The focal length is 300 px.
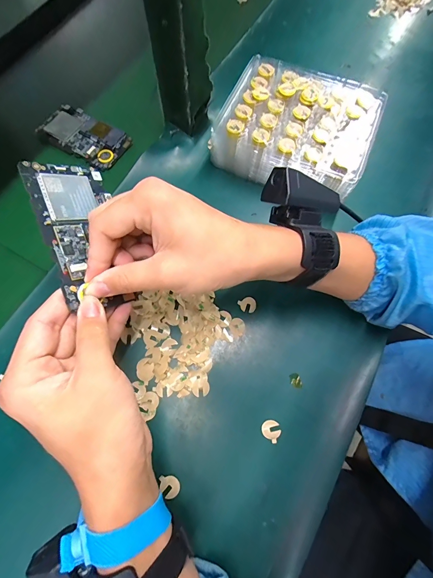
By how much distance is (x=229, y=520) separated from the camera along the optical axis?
0.861ft

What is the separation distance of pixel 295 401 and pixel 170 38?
36.7 cm

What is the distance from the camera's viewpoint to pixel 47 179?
0.765 ft

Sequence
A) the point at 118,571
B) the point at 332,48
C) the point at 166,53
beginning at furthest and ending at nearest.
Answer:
the point at 332,48 > the point at 166,53 > the point at 118,571

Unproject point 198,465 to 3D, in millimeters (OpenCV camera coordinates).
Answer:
(-17, 164, 279)

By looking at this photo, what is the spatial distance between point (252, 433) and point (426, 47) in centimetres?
63.9

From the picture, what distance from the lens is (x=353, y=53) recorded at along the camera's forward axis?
463 millimetres

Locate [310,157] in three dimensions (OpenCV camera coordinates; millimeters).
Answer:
(103, -143, 327)

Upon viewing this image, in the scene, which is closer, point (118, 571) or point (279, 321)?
point (118, 571)

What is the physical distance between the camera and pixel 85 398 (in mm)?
185

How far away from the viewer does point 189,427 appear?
0.944ft

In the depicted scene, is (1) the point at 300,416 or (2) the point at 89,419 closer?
(2) the point at 89,419

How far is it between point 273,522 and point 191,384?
13.7 cm

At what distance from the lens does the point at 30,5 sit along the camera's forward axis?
607 millimetres

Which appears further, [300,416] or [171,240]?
[300,416]

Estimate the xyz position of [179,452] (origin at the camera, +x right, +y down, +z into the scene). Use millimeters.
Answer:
(-35, 153, 281)

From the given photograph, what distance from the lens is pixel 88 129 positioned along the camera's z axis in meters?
0.40

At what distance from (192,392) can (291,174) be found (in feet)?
0.72

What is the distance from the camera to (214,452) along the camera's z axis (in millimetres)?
283

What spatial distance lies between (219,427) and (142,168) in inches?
11.99

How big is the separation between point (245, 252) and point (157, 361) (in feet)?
0.52

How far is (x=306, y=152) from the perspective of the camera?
328 mm

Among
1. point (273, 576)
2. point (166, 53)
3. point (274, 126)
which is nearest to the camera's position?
point (273, 576)
